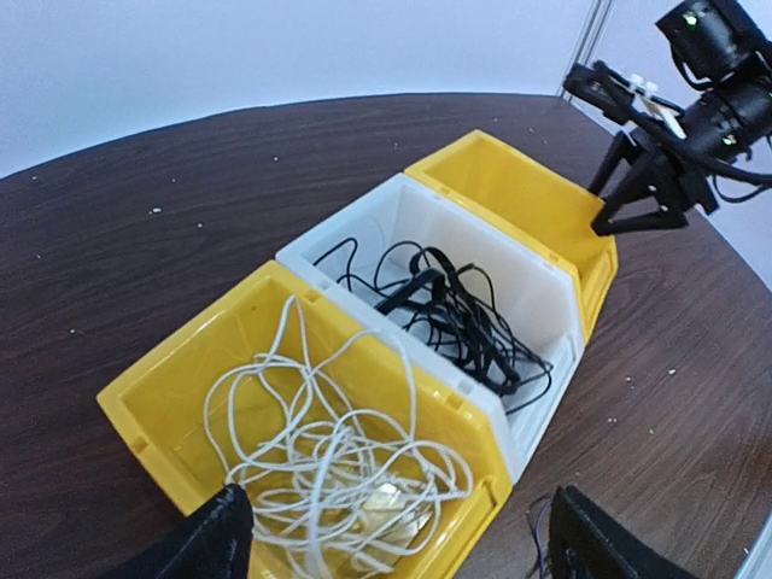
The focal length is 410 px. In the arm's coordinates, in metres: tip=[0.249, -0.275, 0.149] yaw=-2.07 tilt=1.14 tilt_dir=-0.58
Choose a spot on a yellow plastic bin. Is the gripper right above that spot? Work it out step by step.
Yellow plastic bin: at (153, 403)
Where the gripper would land: (359, 551)
Offset right in the picture ~ -0.112 m
Offset up in the picture ~ 0.054 m
Picture right, in the arm's axes = (cos(yaw), sin(yaw)) = (cos(-2.07), sin(-2.07)) = (-0.479, -0.878)
Picture up, in the arm's axes = (-sin(yaw), cos(yaw)) = (0.878, -0.479)
Move = offset right * picture right + offset up * picture up = -0.112 * (-0.479, -0.878) + 0.054 * (0.878, -0.479) = (0.101, 0.072) m
New position = tip + move = (0.249, -0.275) + (0.101, 0.072) = (0.350, -0.203) m
Length of the move = sqrt(0.101**2 + 0.072**2) = 0.124 m
Lined up (within 0.02 m)? 0.124 >= 0.02, so no
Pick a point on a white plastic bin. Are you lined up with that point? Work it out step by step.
White plastic bin: at (401, 210)
Where the gripper would land: (359, 551)
Offset right in the picture ~ 0.013 m
Offset up in the picture ~ 0.220 m
Picture right, in the arm's axes = (cos(yaw), sin(yaw)) = (cos(-2.07), sin(-2.07)) = (-0.479, -0.878)
Picture up, in the arm's axes = (-sin(yaw), cos(yaw)) = (0.878, -0.479)
Move = offset right * picture right + offset up * picture up = 0.013 * (-0.479, -0.878) + 0.220 * (0.878, -0.479) = (0.187, -0.117) m
New position = tip + move = (0.249, -0.275) + (0.187, -0.117) = (0.436, -0.392) m
Length of the move = sqrt(0.187**2 + (-0.117)**2) = 0.221 m
Lined up (within 0.02 m)? 0.221 >= 0.02, so no
